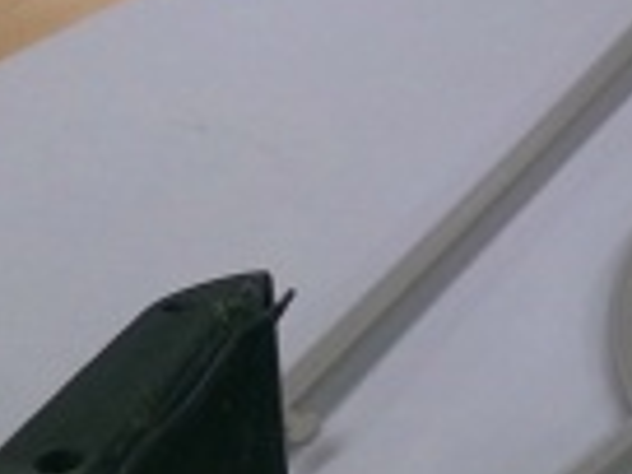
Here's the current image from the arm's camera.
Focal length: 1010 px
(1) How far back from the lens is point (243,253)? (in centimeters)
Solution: About 33.9 cm.
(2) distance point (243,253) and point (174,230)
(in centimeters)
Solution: About 2.7 cm.
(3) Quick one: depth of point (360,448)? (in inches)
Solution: About 10.9 in.
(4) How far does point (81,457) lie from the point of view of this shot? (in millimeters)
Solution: About 71 mm.
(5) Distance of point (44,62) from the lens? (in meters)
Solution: About 0.432 m.
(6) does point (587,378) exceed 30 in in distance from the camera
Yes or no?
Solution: No.
